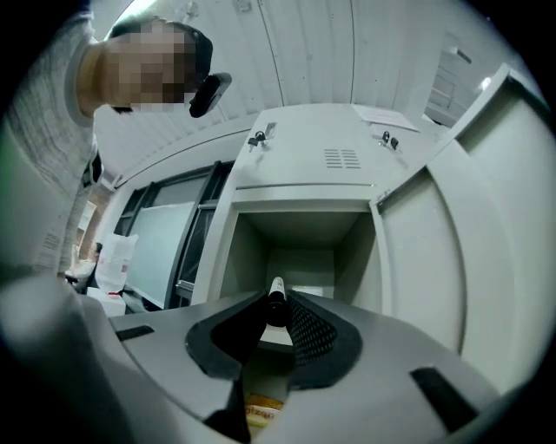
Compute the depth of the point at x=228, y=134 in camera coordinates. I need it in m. Approx. 1.307 meters.
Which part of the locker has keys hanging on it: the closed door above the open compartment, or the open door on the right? The closed door above
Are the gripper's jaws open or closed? Nearly closed
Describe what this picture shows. A fisheye view from a gripper shows its dark fingertips in front of a pale metal locker with its door open, while a person with a blurred face stands at the upper left.
